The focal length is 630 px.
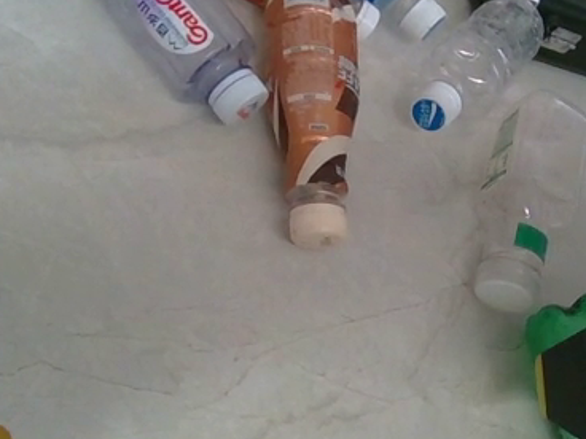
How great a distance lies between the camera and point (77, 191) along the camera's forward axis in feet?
1.08

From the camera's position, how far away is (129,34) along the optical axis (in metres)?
0.38

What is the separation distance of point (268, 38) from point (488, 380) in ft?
0.84

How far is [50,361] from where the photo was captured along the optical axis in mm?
286

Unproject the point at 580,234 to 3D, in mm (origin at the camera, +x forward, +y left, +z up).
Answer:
(490, -231, -12)

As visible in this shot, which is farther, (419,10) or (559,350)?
(419,10)

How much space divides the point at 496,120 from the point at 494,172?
0.299 feet

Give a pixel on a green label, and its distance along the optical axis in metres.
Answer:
[532, 240], 0.396 metres

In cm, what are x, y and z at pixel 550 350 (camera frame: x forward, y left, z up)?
(33.8, -14.3, -7.3)

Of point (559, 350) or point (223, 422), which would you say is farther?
point (559, 350)

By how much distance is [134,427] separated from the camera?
288 mm

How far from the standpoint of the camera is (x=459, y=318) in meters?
0.40

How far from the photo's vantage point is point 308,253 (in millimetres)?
371

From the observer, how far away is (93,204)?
0.33 meters

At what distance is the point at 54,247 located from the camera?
0.31m

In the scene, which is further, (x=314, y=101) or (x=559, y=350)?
(x=314, y=101)

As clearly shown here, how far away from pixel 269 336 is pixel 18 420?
0.13 m

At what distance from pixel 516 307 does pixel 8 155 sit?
1.027 ft
